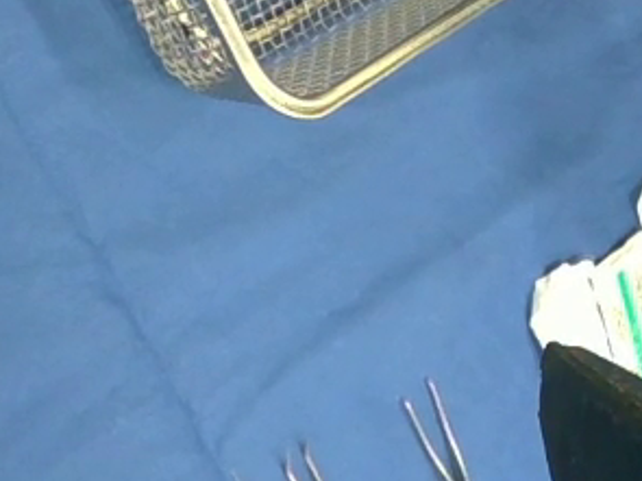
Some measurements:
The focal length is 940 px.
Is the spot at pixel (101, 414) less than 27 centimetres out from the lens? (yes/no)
No.
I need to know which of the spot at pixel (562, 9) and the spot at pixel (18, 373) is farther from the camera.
The spot at pixel (562, 9).
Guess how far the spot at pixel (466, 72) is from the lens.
42.3 centimetres.
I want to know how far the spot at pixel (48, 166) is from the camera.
31.7 centimetres.
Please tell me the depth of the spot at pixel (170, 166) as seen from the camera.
34.4 centimetres.
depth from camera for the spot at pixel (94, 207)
32.8 centimetres.
